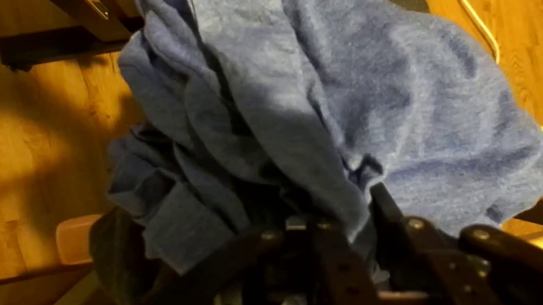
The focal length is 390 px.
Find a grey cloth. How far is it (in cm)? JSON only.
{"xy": [318, 93], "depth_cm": 16.1}
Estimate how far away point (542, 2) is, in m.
1.263
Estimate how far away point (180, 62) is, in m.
0.174
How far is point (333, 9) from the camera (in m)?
0.174
